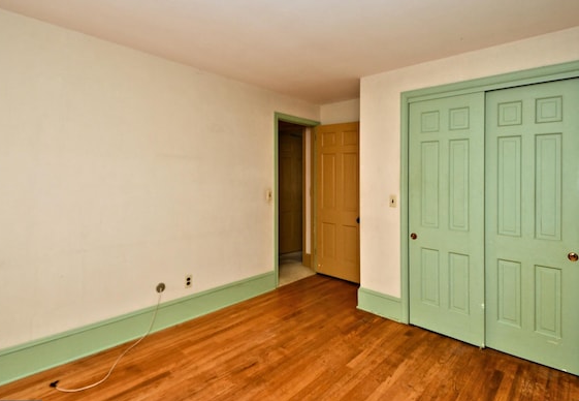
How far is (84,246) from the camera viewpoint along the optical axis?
8.29 ft

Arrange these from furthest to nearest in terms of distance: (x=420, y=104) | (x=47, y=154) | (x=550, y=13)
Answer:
(x=420, y=104) → (x=47, y=154) → (x=550, y=13)

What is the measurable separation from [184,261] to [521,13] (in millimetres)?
3353

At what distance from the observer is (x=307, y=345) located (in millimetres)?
2683

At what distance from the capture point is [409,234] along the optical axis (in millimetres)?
3084

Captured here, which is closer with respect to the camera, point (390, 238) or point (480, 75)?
point (480, 75)

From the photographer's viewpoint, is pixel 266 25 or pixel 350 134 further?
pixel 350 134

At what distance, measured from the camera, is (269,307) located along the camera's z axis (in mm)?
3487

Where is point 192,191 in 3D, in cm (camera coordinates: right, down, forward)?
(-98, -9, 321)

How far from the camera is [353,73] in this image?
10.6ft

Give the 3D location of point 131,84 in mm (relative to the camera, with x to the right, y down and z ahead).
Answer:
(-1356, -1001, 2737)

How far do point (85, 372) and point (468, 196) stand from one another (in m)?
3.31

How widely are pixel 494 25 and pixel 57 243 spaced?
11.6 ft

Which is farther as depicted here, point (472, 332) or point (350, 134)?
point (350, 134)

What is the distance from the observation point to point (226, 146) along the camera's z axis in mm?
3495

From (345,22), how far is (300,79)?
1283mm

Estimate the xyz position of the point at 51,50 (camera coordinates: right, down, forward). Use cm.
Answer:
(-173, -109, 232)

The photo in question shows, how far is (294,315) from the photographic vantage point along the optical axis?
327cm

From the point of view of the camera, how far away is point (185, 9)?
2031 mm

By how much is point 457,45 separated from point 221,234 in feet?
9.33

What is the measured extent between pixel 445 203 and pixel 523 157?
69cm

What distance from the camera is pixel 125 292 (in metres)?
2.76

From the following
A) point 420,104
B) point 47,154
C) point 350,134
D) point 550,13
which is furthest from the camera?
point 350,134
